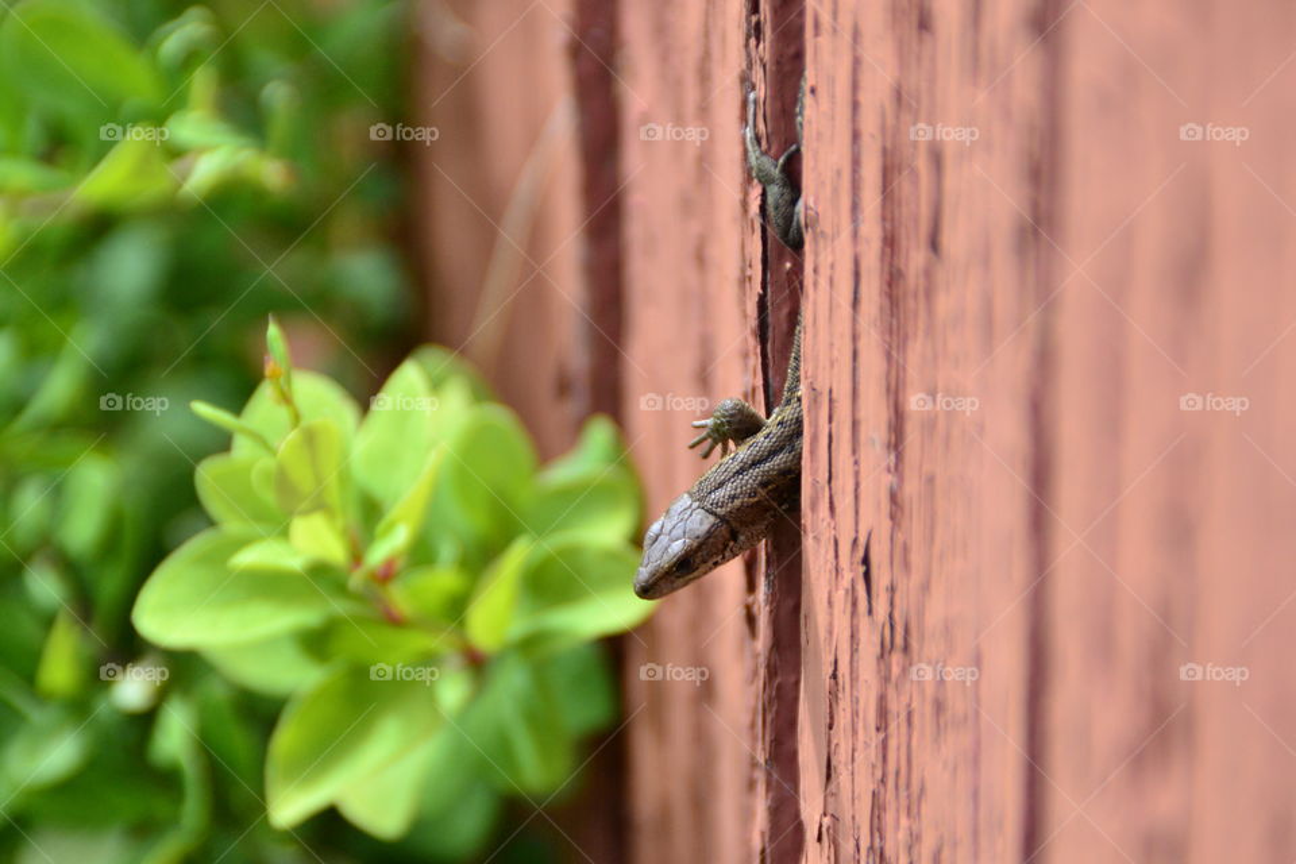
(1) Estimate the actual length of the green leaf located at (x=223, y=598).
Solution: around 23 mm
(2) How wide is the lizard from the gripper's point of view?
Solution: I'd put it at 12 mm.
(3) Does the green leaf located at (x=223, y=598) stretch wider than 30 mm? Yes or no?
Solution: no
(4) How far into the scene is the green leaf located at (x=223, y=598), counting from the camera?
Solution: The depth is 201 mm.
